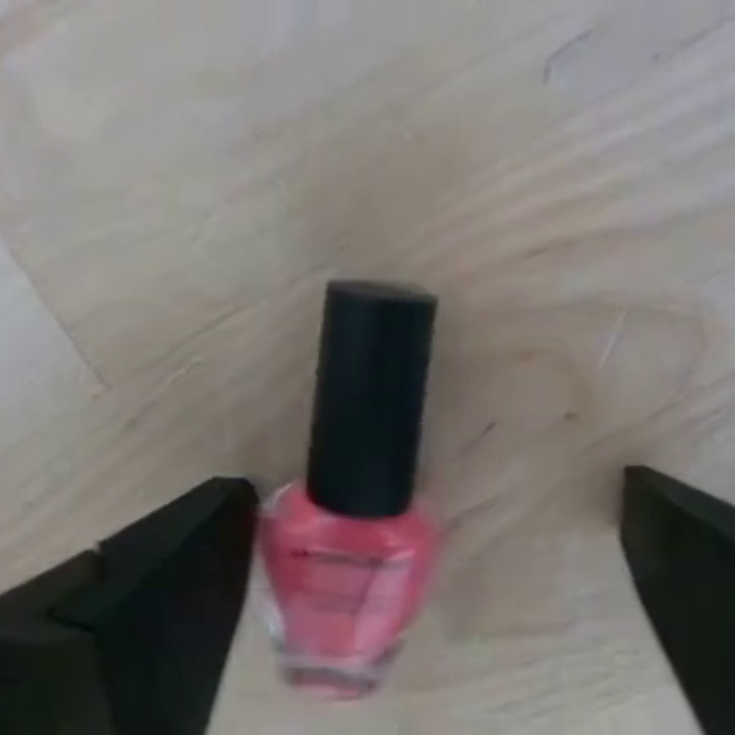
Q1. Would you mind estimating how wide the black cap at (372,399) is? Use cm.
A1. About 1.4 cm across.

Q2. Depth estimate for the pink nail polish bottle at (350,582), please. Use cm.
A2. Close to 8.9 cm.

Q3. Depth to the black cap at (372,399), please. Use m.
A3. Looks like 0.084 m.

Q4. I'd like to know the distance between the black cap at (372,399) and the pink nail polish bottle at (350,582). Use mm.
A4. Around 25 mm, point to point.

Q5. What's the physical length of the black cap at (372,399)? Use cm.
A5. Around 3.1 cm long.

